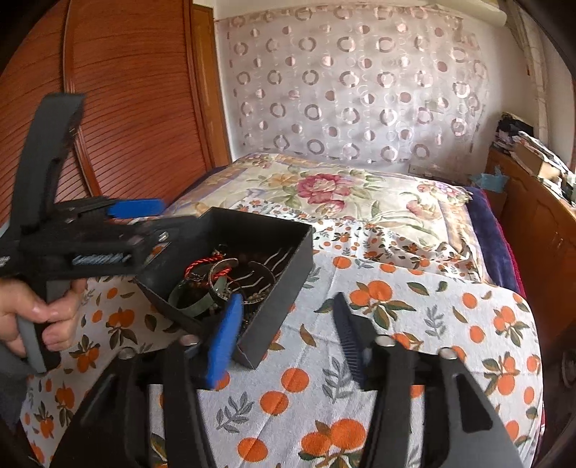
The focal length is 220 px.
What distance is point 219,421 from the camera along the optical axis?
4.75 inches

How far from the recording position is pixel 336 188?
96.7cm

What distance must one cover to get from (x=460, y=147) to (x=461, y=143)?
1.62 inches

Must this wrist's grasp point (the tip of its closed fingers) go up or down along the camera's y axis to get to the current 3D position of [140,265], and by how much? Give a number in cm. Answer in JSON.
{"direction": "up", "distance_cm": 2.5}

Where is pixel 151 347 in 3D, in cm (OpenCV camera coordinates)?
(-13.3, 10.2, 17.0)

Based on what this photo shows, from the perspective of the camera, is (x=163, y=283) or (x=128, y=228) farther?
(x=163, y=283)

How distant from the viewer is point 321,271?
0.767 ft

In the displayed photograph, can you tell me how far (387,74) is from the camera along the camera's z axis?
1216mm

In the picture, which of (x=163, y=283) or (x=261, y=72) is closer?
(x=163, y=283)

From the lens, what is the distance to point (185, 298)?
208 mm

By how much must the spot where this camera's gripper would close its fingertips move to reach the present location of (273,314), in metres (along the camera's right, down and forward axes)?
(-0.011, 0.017, 0.032)

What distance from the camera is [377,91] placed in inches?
53.02

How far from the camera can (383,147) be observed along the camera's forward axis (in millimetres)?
1621

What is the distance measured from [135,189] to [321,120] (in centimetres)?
153.6

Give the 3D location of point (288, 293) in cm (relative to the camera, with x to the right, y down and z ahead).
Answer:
(0.1, 4.1, 18.0)

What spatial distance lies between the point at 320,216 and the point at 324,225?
0.315 ft

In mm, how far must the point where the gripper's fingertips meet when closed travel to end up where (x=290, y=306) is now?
71

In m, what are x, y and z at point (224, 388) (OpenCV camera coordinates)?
(-0.050, 0.115, 0.143)

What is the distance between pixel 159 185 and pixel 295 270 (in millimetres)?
1006

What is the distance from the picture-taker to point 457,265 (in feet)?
1.679

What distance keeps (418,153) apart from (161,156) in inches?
72.61

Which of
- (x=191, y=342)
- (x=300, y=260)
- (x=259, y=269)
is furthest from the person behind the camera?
(x=259, y=269)

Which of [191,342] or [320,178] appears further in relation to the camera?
[320,178]

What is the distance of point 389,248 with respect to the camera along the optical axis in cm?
60.2

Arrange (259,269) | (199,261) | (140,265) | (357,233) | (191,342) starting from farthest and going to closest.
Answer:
(357,233) → (199,261) → (259,269) → (140,265) → (191,342)

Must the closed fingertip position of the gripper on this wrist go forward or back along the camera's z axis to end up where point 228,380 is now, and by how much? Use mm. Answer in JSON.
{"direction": "forward", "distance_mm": 19}

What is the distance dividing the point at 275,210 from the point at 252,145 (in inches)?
58.74
